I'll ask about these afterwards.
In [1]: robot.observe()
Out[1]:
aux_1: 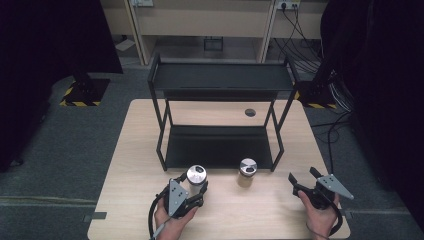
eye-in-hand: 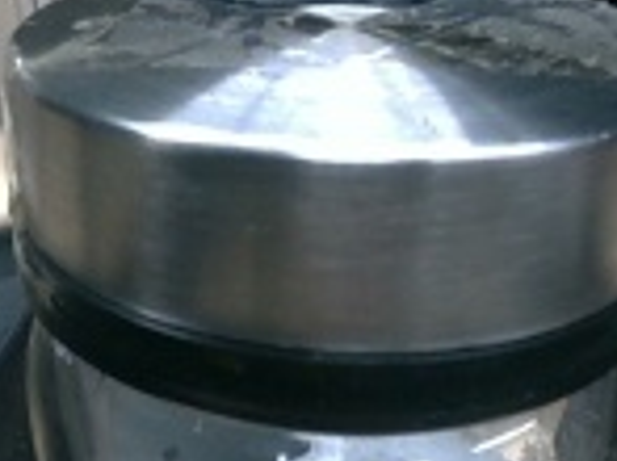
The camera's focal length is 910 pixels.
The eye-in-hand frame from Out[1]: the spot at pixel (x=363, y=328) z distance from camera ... 6.6 cm.
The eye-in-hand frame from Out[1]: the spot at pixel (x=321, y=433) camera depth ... 6.9 cm.
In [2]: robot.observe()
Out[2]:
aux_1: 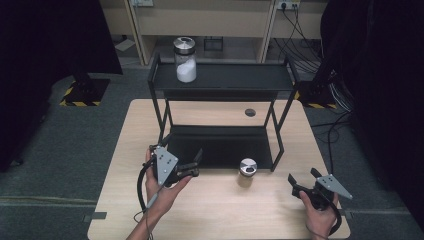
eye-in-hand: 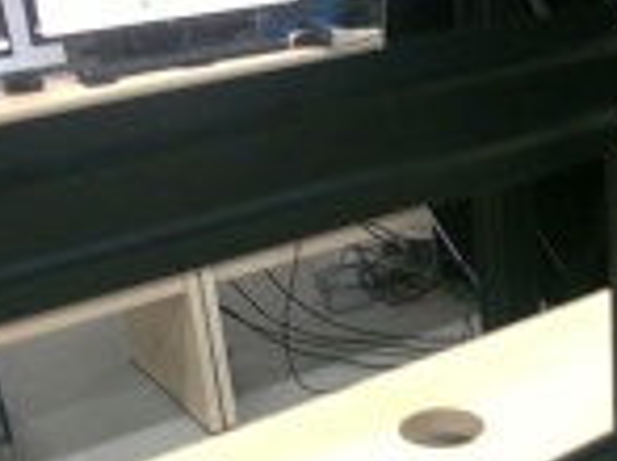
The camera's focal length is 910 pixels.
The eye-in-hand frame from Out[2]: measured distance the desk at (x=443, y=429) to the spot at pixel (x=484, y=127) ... 17.9 cm.
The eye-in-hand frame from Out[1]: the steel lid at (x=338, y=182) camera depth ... 6.2 cm.
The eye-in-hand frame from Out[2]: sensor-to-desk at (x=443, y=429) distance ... 43.4 cm.
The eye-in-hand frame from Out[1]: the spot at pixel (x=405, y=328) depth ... 6.6 cm.
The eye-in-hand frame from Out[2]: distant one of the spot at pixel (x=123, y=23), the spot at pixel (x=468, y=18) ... The spot at pixel (x=123, y=23).
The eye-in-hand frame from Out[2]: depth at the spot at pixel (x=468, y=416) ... 44.3 cm.
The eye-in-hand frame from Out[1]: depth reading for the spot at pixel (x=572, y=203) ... 6.6 cm.
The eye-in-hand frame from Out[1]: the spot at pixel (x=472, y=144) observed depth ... 6.3 cm.
